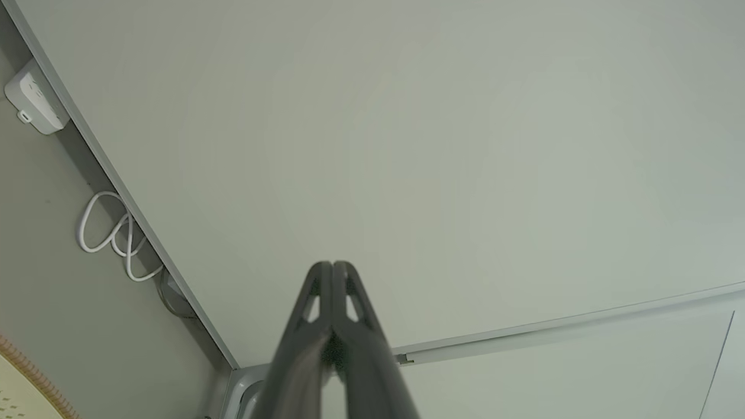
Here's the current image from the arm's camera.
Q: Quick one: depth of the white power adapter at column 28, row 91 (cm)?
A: It's about 58 centimetres away.
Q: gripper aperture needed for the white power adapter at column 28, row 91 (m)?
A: Maybe 0.06 metres.
